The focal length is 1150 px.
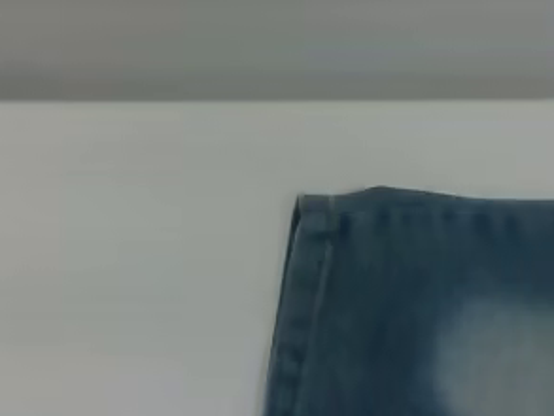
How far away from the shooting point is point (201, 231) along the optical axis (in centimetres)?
63.5

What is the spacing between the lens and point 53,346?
591 mm

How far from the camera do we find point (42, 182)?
651 mm

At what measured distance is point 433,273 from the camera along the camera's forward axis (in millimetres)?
614

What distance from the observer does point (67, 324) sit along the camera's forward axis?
59.8 cm

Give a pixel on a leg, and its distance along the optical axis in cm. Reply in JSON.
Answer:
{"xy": [513, 362], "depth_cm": 58.6}

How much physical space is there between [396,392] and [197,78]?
10.30 inches

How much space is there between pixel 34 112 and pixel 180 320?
0.17 meters

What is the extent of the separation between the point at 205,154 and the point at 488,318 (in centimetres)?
18.8

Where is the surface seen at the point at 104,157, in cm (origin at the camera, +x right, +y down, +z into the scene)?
(-9.7, -2.8, 66.2)

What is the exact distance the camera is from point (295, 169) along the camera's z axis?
66.2cm

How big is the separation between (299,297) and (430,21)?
200 millimetres

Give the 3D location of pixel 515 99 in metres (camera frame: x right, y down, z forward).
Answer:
(0.154, -0.070, 0.749)

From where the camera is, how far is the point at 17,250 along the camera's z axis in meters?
0.62

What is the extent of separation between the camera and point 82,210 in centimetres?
64.0
